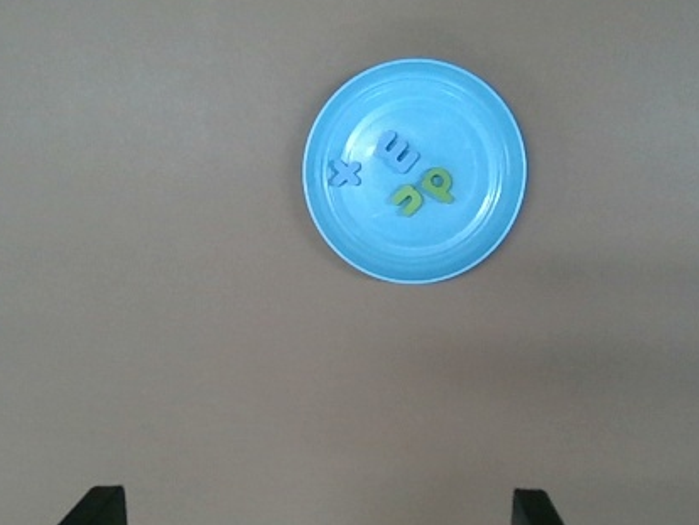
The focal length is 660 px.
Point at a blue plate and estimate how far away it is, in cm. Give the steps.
Pixel: (416, 161)
Edges: (414, 59), (414, 282)
Apparent size = 282 - 59 = 223 px
Physical size ≈ 19.8 cm
Depth = focal length × physical size / apparent size = 660 × 19.8 / 223 = 58.6 cm
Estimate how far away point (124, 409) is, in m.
0.66
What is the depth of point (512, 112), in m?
0.60
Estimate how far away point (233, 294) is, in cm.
63.4
